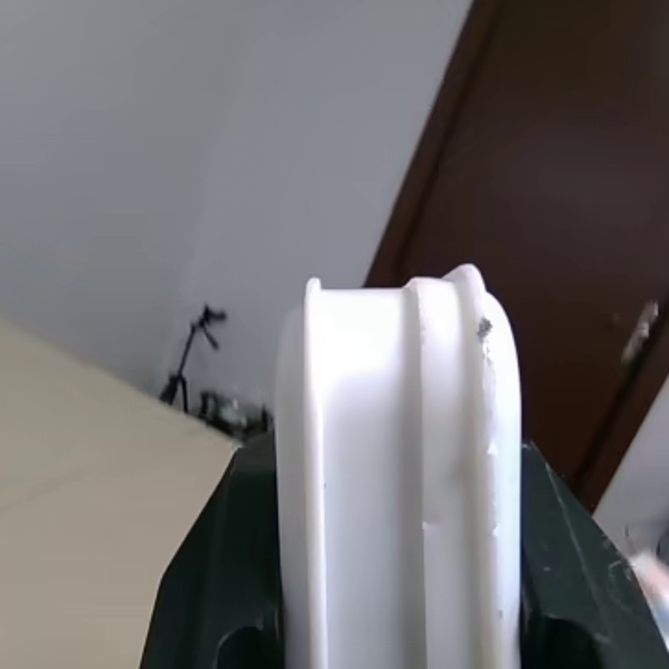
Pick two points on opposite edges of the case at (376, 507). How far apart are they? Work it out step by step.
True size: about 2.8 cm
Endpoints: (278, 512), (519, 501)
Apparent size = sqrt((519 - 278)^2 + (512 - 501)^2) = 241 px
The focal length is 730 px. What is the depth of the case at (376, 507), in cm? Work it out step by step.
Depth = focal length * true size / apparent size = 730 * 2.8 / 241 = 8.5 cm
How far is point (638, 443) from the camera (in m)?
2.389
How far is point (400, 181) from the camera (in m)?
2.338
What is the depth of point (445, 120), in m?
2.308
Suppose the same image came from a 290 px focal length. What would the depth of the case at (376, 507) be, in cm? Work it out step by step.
Depth = focal length * true size / apparent size = 290 * 2.8 / 241 = 3.4 cm
